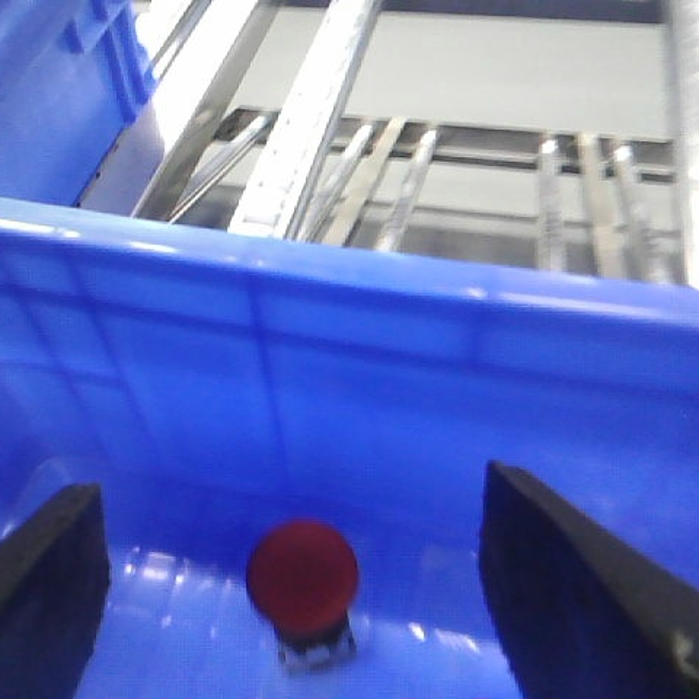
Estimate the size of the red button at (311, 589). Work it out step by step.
True size: about 3.6 cm
Endpoints: (272, 530), (334, 623)
Size in pixels = sqrt((334 - 272)^2 + (623 - 530)^2) = 112 px
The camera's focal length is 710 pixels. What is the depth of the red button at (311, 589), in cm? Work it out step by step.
Depth = focal length * true size / size in pixels = 710 * 3.6 / 112 = 22.8 cm
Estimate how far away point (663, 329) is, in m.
0.19
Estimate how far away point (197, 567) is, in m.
0.32
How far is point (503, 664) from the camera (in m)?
0.28
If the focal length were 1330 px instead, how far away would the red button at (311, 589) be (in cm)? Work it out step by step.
Depth = focal length * true size / size in pixels = 1330 * 3.6 / 112 = 42.8 cm
